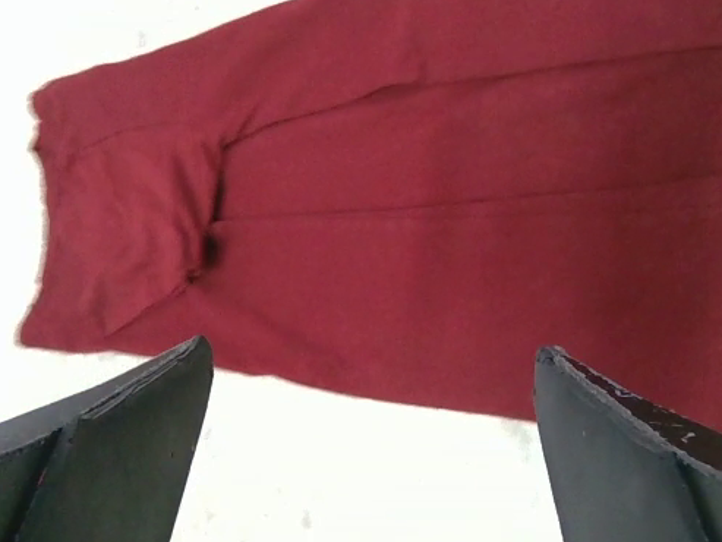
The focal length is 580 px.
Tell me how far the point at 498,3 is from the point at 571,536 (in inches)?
11.25

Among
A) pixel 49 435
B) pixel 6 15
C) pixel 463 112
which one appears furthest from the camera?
pixel 6 15

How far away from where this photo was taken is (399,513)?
345 millimetres

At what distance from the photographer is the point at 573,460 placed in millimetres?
113

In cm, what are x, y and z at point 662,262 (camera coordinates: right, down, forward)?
(14.2, -0.4, 26.2)

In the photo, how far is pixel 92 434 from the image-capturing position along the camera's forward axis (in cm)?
9.3

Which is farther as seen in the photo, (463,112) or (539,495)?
(463,112)

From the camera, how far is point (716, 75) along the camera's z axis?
251 millimetres

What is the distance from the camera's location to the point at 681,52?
0.851 feet

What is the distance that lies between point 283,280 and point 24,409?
1.333ft

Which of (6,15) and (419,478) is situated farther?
(6,15)

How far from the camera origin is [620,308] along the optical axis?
0.272 metres

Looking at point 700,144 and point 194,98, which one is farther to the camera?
point 194,98

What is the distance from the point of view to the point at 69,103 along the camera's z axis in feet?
1.825

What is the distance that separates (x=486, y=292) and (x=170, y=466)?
0.221 metres

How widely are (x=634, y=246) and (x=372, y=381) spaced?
0.173m

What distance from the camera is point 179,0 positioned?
1.593 ft

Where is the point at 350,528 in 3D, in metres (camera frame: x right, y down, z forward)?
(-0.007, 0.167, 0.367)

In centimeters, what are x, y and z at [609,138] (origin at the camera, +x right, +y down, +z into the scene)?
(12.3, -6.5, 27.7)

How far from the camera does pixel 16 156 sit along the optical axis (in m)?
0.643

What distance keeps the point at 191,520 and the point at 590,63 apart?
1.417 ft

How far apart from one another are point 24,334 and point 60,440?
59.9cm

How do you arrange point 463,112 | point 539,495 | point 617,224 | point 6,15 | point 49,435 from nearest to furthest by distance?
point 49,435
point 617,224
point 539,495
point 463,112
point 6,15
